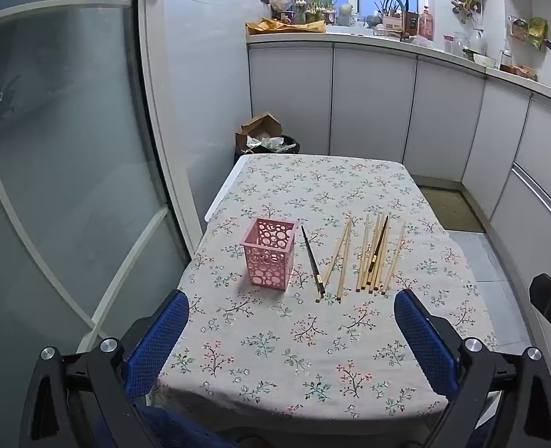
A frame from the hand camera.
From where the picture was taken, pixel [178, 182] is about 45.6 cm away.
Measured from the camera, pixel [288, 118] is 119.0 cm away.
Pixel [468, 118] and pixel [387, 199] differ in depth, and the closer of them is pixel [387, 199].
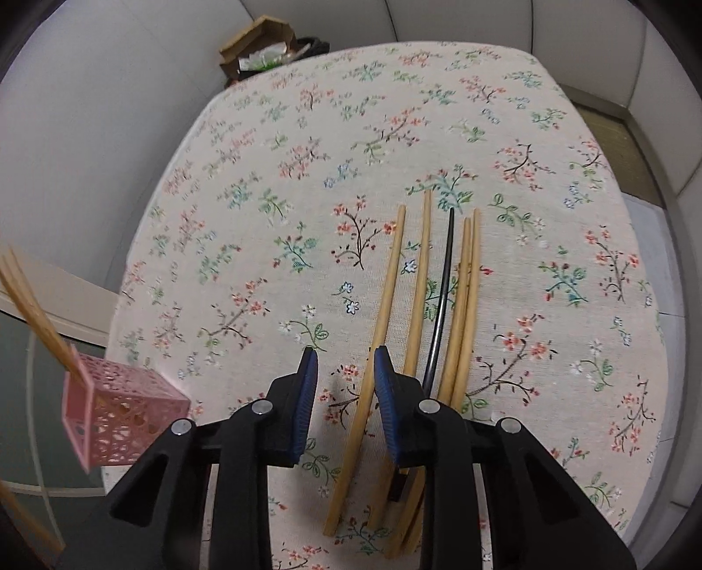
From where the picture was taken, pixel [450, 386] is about 14.2 cm away.
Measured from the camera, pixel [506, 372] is 13.6 cm away.
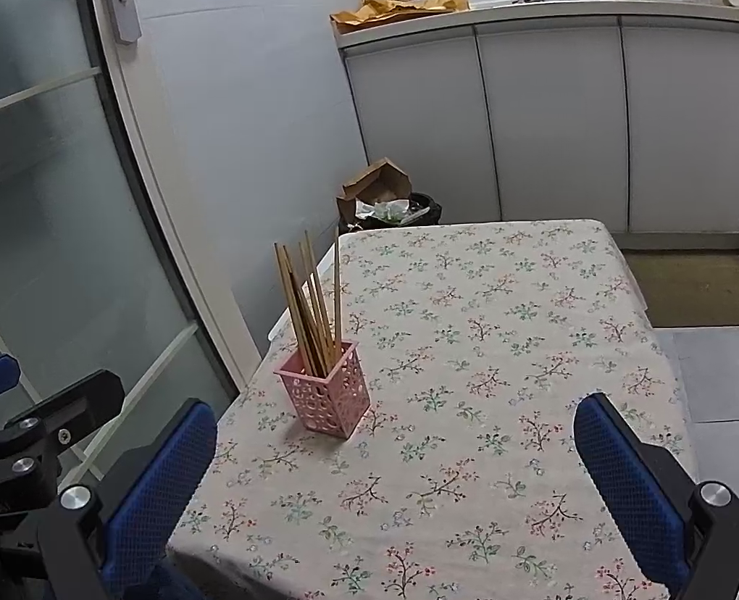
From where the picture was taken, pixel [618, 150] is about 106.9 cm away.
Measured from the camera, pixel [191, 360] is 58.8 cm away.
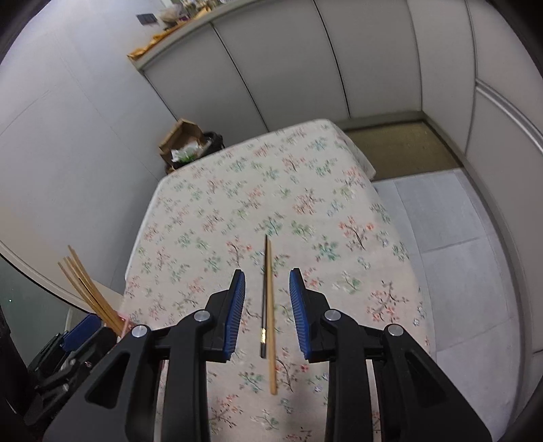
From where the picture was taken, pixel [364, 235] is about 28.5 cm away.
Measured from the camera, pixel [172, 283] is 38.1 cm away.
